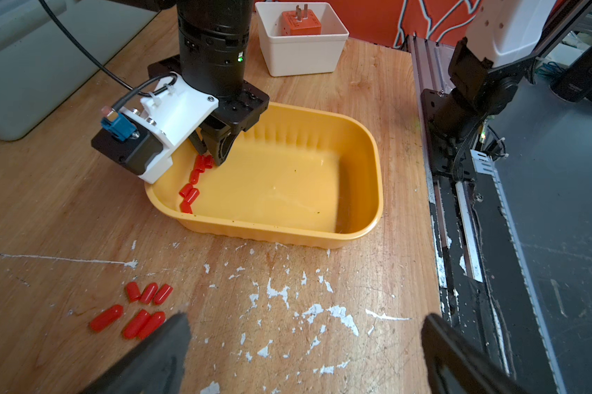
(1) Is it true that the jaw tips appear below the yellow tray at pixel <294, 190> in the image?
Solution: yes
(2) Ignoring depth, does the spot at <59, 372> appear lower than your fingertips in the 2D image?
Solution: yes
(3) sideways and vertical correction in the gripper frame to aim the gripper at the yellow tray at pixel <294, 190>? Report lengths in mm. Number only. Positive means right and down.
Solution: [-9, 55]
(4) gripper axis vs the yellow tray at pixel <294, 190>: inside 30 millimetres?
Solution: no
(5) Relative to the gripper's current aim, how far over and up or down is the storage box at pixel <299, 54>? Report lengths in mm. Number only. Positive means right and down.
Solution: [-4, -102]
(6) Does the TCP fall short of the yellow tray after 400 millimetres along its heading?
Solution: no
